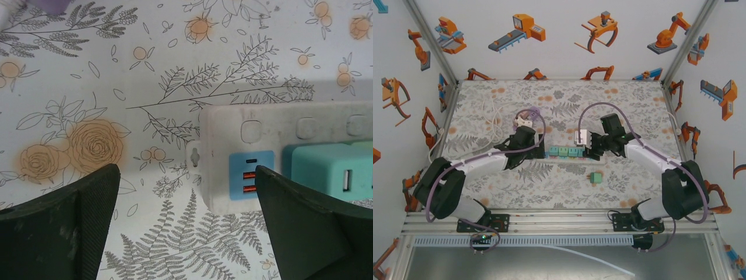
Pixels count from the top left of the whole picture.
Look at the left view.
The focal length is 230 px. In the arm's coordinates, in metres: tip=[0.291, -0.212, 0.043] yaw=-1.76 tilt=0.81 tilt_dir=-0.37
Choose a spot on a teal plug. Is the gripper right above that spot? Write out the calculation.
Teal plug: pixel (326, 171)
Spot straight below the gripper: (178, 160)
Error right in the picture ≈ 0.069 m
Error up in the picture ≈ 0.004 m
Picture right, in the arm's axes = (cos(yaw), sin(yaw)) = (cos(-1.76), sin(-1.76)) = (-0.188, -0.982)
Picture up, in the arm's axes = (-sin(yaw), cos(yaw)) = (0.982, -0.188)
Move = error right × picture right + error up × picture up = 0.069 × (-0.188, -0.982) + 0.004 × (0.982, -0.188) = (-0.009, -0.069) m
Goal = tip + move = (0.291, -0.212) + (-0.009, -0.069) = (0.282, -0.281) m
Length of the move = √((-0.009)² + (-0.069)²) = 0.070 m
Lined up (within 0.02 m)? 0.070 ≥ 0.02, so no
